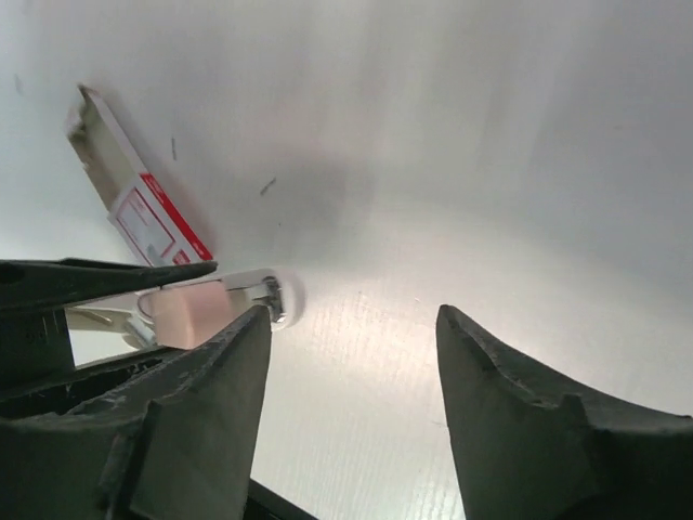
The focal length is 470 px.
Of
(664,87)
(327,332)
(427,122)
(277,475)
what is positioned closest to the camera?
(664,87)

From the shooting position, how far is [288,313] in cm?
24.5

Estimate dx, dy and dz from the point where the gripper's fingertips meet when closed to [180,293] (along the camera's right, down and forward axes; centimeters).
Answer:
(-6.0, -0.6, 1.4)

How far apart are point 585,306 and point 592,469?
0.136 m

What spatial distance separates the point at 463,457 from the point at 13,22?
0.401 m

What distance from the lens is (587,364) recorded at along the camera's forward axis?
0.175 m

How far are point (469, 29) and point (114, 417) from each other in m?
0.177

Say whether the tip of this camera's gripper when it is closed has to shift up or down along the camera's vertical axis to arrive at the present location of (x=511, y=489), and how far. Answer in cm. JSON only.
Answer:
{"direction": "down", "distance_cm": 2.2}

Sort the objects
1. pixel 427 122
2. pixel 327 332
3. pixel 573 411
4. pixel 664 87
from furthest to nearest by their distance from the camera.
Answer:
1. pixel 327 332
2. pixel 427 122
3. pixel 664 87
4. pixel 573 411

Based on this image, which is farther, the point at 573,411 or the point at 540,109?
the point at 540,109

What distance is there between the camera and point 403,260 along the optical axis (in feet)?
0.680

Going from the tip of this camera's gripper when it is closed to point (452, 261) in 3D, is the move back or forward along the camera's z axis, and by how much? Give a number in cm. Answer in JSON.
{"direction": "forward", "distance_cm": 4.6}

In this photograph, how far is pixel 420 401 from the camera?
0.703ft

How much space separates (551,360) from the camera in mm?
182

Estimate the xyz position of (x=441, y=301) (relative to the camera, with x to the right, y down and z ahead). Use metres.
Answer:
(0.041, 0.018, 0.201)

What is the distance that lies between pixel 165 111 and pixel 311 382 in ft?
0.568

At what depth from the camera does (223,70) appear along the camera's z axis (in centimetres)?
24.1

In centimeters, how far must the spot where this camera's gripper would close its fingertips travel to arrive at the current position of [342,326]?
8.1

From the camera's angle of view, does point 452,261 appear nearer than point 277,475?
Yes

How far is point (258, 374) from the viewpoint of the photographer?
5.04 inches

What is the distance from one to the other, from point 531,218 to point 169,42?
21.4cm

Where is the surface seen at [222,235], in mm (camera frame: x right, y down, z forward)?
(-69, -13, 260)

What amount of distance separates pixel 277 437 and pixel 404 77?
0.200 meters

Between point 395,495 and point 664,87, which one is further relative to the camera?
point 395,495

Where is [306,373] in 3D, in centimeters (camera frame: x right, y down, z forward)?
(-2.1, 5.9, 24.5)

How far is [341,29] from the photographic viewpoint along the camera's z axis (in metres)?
0.205

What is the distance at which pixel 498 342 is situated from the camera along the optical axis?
0.107 m
